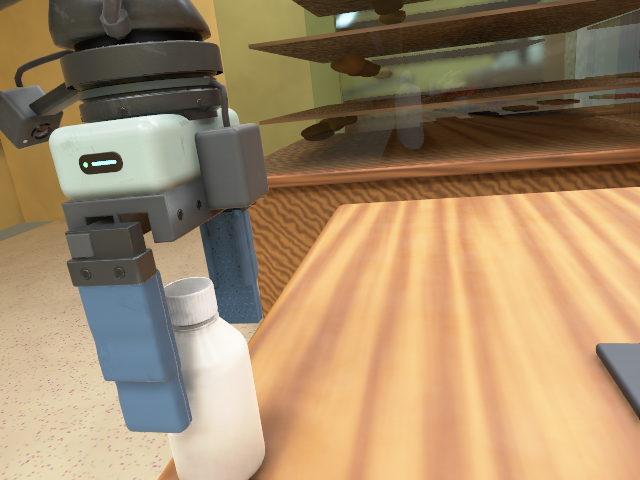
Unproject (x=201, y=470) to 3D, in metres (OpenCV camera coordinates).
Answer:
(-0.061, 0.119, 0.244)

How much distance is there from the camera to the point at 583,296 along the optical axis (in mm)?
420

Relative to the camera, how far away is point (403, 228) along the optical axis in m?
0.68

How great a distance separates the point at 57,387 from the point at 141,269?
7.074ft

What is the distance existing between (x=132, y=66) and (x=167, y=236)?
69 millimetres

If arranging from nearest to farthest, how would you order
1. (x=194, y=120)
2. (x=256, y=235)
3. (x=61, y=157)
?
(x=61, y=157), (x=194, y=120), (x=256, y=235)

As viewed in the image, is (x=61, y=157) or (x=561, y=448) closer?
(x=61, y=157)

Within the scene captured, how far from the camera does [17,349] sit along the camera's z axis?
2.36 metres

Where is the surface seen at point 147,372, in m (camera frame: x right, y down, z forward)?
(-0.071, 0.055, 0.196)

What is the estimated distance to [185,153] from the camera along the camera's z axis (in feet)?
0.66

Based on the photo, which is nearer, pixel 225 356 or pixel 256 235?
pixel 225 356

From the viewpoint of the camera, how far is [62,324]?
2593mm

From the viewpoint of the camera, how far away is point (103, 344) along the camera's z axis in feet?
0.65

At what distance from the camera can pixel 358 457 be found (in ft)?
0.87

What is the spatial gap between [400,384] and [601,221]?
43.9 centimetres

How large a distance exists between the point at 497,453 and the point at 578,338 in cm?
14.6

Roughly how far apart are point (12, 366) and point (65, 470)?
941 millimetres

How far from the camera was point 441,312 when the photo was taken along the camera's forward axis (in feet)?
1.38

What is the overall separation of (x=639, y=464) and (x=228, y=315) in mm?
240

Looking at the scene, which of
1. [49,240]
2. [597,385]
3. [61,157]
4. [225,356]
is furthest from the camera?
[49,240]

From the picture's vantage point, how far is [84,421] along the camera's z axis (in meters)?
1.74

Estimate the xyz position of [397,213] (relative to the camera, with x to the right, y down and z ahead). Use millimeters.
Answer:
(124, -43, 761)

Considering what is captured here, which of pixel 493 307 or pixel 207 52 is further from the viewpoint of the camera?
pixel 493 307
